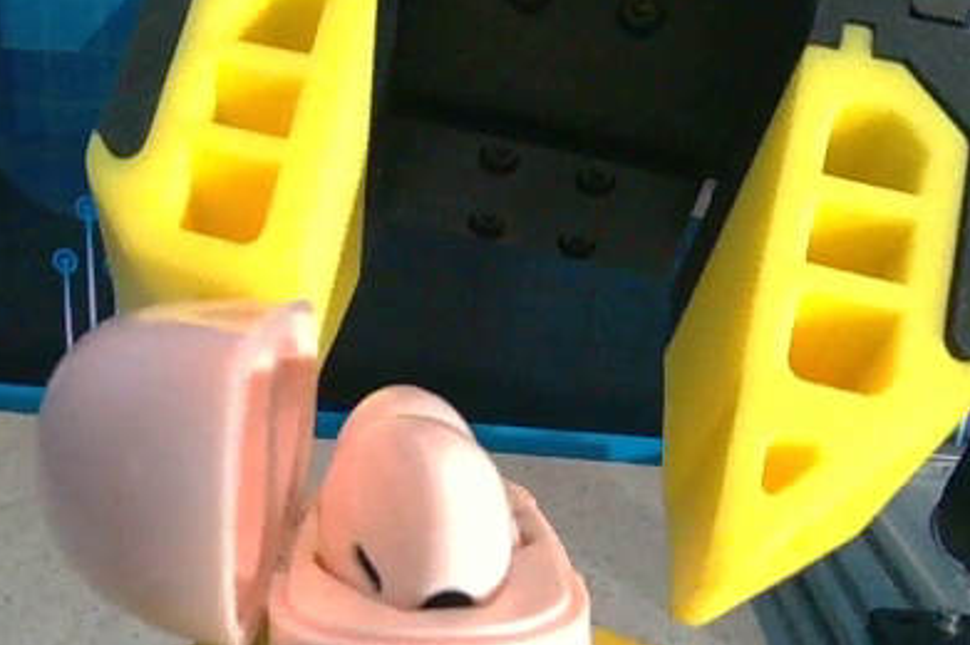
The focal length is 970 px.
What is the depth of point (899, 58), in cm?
10.8
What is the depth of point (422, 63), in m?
0.149
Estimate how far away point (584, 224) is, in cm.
16.3
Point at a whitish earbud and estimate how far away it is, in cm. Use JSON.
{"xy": [413, 507], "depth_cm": 5.9}
